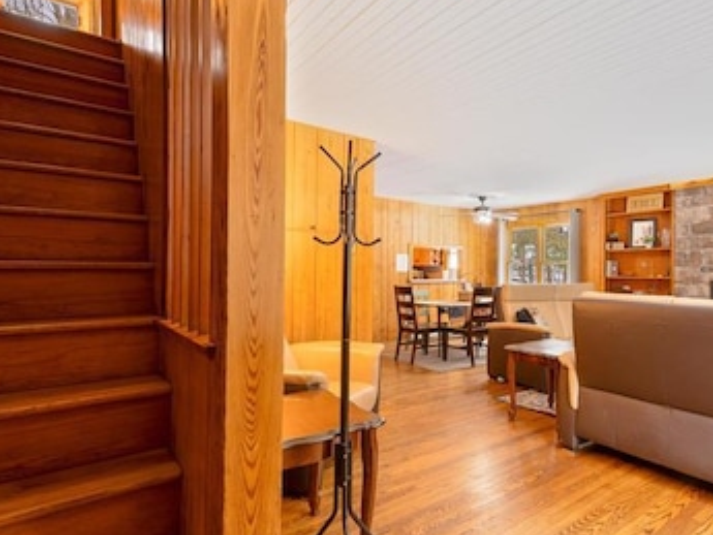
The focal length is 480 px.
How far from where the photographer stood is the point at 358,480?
2796 mm

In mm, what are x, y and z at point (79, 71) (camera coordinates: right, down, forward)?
(-1367, -1029, 3012)

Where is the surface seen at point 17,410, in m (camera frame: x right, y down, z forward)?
(-0.83, 0.38, 1.50)

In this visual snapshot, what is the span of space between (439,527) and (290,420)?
91cm

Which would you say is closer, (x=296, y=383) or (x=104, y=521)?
(x=104, y=521)

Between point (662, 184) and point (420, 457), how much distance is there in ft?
16.8

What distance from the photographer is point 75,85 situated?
9.43 ft

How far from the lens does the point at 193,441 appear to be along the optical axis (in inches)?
55.4

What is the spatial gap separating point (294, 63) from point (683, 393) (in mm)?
2993

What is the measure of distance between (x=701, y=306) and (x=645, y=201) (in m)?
4.65

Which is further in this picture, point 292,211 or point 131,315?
point 292,211

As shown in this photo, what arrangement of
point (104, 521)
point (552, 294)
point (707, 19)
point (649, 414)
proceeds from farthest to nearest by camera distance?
1. point (552, 294)
2. point (649, 414)
3. point (707, 19)
4. point (104, 521)

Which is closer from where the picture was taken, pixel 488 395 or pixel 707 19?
pixel 707 19

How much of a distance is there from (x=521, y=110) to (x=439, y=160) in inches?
72.2

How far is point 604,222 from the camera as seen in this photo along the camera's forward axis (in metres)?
6.55

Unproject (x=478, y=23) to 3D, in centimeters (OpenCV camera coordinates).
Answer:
(66, -124, 241)

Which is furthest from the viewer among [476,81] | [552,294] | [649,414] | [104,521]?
[552,294]

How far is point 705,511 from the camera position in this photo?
2030 millimetres

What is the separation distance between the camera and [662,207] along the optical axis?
5.78 m

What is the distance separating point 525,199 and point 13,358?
23.2ft

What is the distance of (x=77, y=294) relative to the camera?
2009 millimetres

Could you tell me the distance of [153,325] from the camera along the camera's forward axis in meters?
1.88

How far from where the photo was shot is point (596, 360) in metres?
2.75
